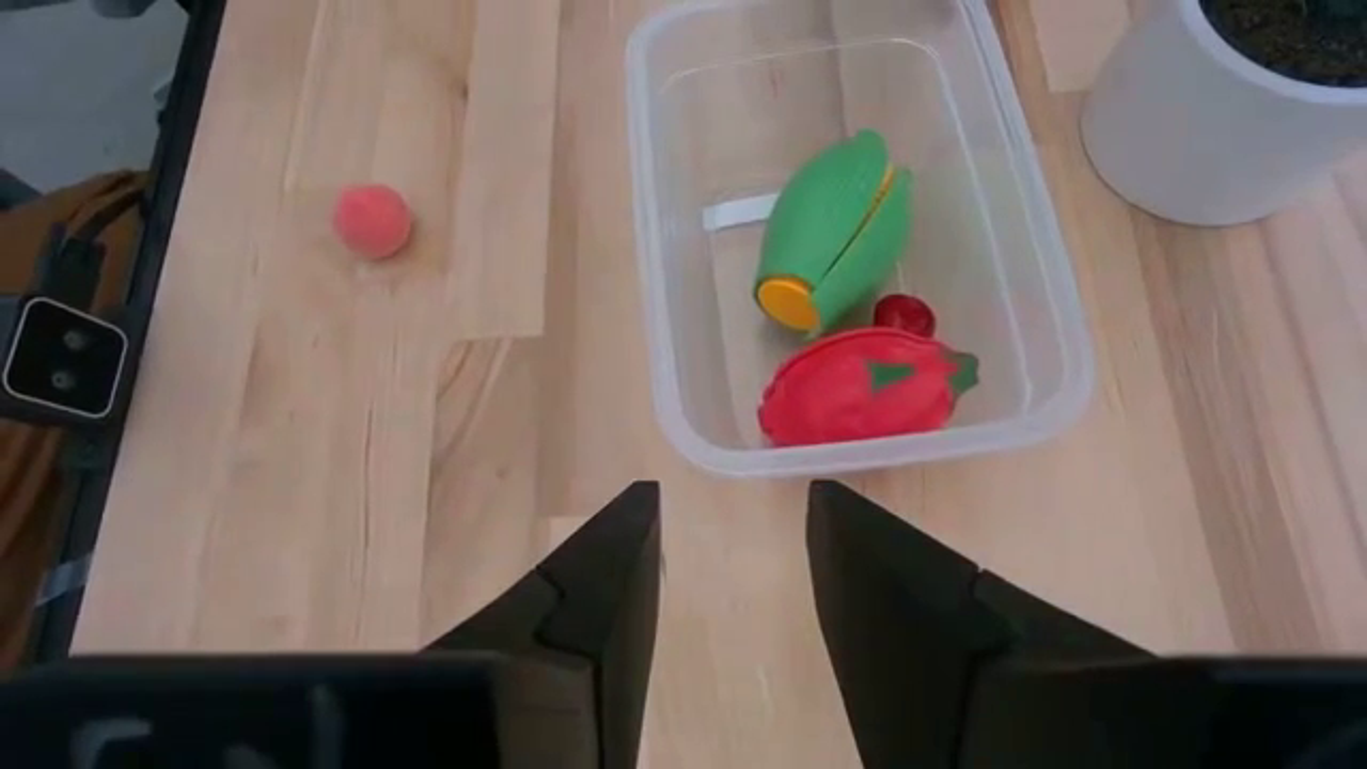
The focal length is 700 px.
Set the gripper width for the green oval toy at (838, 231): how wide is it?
About 5.2 cm, judging by the image.
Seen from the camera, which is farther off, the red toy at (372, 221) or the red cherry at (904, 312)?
It would be the red toy.
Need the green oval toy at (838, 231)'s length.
About 8.0 cm, I think.
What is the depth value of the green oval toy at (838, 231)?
It's roughly 24.8 cm from the lens.
